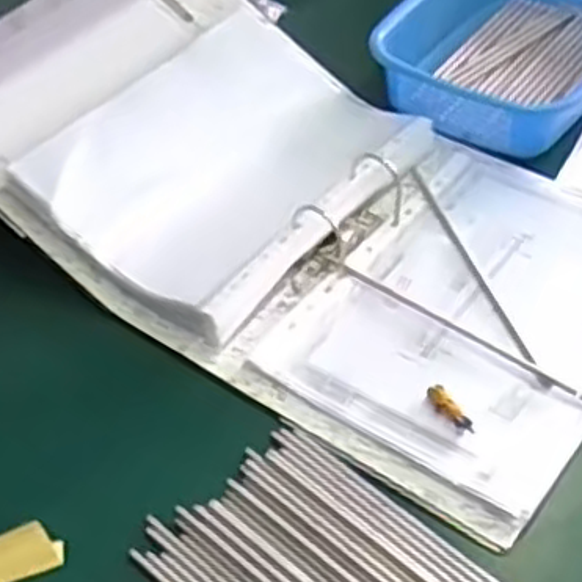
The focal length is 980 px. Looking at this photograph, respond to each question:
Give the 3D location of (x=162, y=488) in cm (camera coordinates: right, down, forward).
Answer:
(-9.0, 13.9, 68.3)

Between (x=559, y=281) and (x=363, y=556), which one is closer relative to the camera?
(x=363, y=556)

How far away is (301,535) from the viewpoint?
0.629 m

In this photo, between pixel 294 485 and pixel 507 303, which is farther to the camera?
pixel 507 303

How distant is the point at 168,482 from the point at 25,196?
0.857ft

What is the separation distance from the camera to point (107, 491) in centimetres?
68.4

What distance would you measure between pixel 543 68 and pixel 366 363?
0.402 meters

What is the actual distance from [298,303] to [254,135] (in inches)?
7.18

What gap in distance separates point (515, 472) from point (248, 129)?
0.390m

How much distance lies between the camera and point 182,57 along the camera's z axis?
2.933 feet

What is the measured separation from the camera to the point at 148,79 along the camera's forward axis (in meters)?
0.874

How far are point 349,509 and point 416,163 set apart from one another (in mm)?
340

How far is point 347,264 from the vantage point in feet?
2.569

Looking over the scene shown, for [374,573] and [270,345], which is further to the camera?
[270,345]

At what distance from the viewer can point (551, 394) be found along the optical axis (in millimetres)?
690

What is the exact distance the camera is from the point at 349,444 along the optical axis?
679 millimetres

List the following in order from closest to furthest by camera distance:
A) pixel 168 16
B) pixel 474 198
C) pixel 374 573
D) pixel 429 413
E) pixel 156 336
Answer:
pixel 374 573 → pixel 429 413 → pixel 156 336 → pixel 474 198 → pixel 168 16

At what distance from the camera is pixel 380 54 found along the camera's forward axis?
886 millimetres

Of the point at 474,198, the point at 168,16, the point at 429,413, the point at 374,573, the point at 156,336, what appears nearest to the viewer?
the point at 374,573

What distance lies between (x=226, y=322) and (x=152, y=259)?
9.3 cm

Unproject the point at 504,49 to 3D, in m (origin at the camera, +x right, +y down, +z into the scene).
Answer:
(0.210, -0.238, 0.968)

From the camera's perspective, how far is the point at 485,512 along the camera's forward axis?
25.07 inches

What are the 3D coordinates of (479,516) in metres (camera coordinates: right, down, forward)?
(0.123, 0.148, 0.635)
